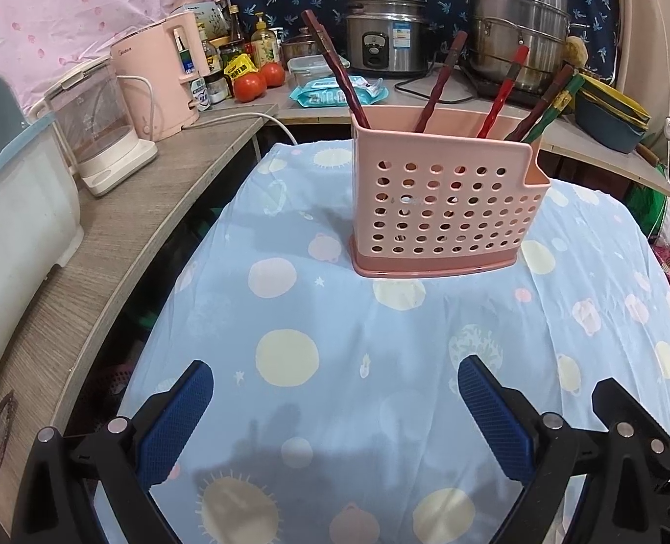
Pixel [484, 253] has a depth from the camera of 269 millimetres.
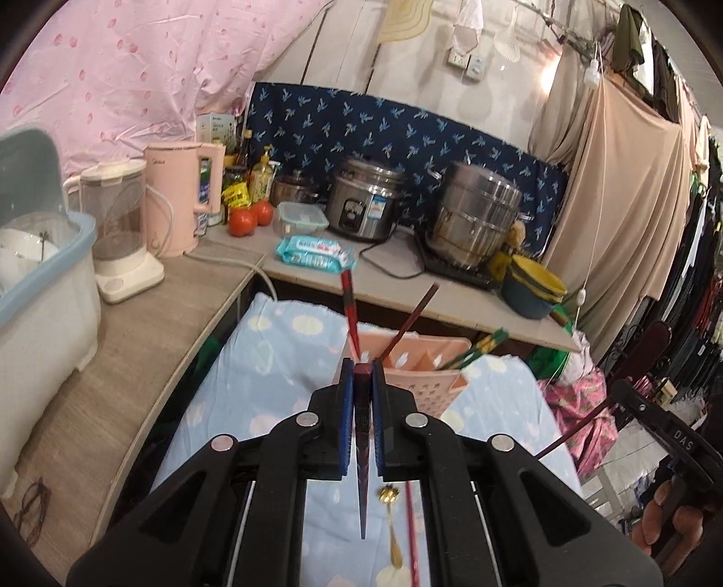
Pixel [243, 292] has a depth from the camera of 602 millimetres.
